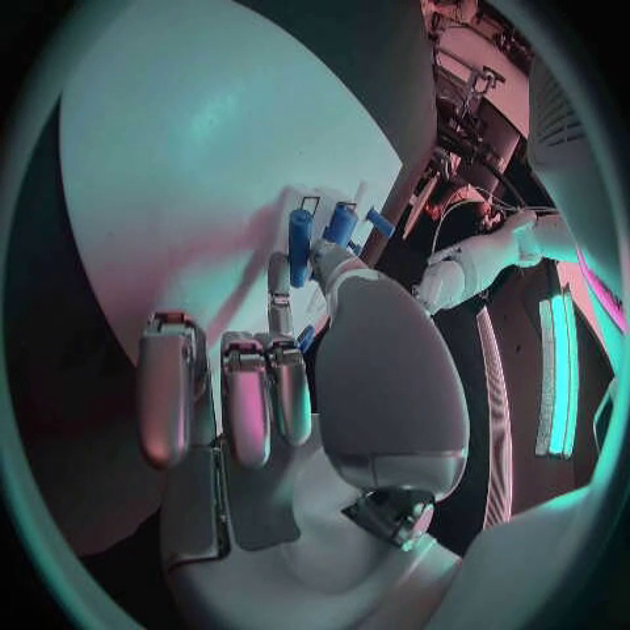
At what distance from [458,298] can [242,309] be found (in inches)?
18.04

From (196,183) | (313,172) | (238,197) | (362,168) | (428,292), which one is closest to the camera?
(196,183)

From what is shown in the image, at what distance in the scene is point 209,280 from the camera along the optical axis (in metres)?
0.094

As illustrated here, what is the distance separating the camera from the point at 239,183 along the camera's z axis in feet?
0.249

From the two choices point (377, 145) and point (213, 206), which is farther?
point (377, 145)

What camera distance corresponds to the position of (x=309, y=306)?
0.905ft

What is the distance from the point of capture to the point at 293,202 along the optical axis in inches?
4.22

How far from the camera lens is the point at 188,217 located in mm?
64

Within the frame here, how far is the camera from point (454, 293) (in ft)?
1.078

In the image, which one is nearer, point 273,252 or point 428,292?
point 273,252

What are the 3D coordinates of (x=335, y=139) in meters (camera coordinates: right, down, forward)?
(0.019, -0.104, 0.106)

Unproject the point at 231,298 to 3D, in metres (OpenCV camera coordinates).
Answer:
(-0.057, -0.009, 0.120)

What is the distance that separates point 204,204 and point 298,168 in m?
0.063

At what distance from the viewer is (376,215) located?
8.80 inches

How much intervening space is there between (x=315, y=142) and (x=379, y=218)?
15.9 centimetres

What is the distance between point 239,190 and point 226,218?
14mm

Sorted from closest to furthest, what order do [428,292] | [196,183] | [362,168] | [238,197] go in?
[196,183]
[238,197]
[362,168]
[428,292]

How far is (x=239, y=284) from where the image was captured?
119 millimetres

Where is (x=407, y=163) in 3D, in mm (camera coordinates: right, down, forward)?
(200, -249, 279)

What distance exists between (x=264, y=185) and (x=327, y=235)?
0.223 ft

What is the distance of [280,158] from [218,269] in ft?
0.209

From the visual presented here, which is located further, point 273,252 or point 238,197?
point 273,252

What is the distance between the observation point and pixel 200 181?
60 mm
